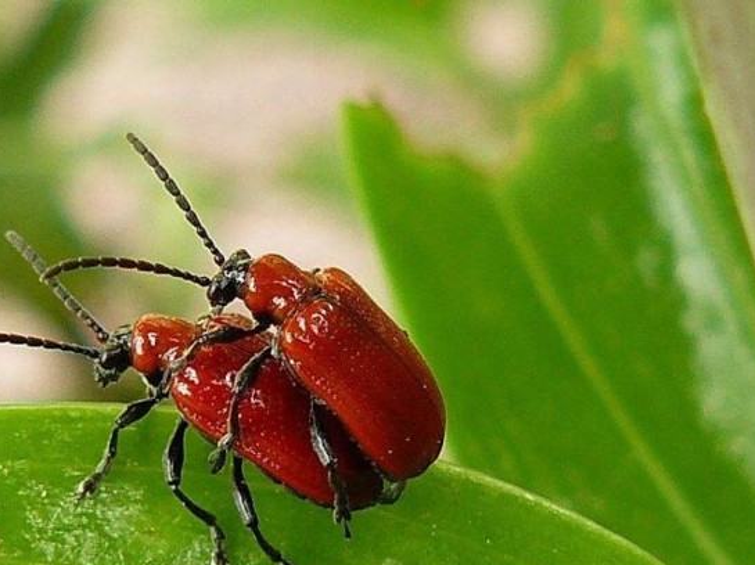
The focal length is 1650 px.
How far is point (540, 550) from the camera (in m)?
0.029
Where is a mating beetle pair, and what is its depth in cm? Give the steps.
Location: (266, 380)
Endpoints: (9, 238), (437, 454)
Size in pixels = √((437 - 9)² + (454 - 238)²) = 479 px
Real size ≈ 1.1 cm
Distance = focal length · real size / size in pixels = 1650 · 1.1 / 479 = 3.8 cm
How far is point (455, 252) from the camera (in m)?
0.034
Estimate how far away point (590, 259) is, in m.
0.034
